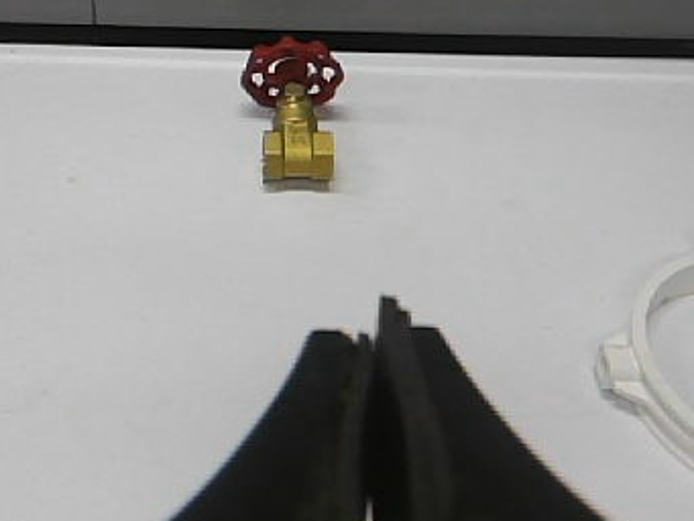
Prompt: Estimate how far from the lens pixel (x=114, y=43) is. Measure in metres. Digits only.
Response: 0.577

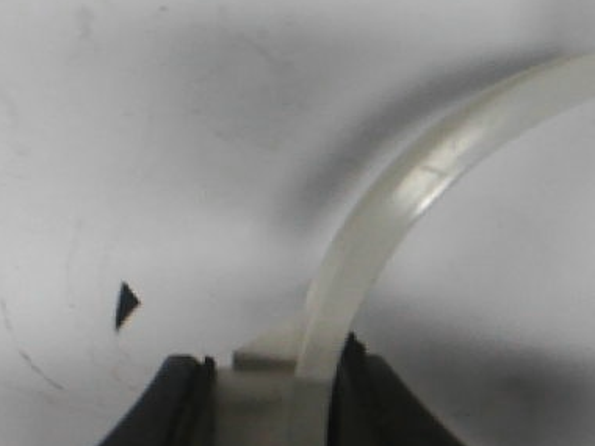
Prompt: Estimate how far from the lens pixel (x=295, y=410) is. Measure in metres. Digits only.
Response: 0.119

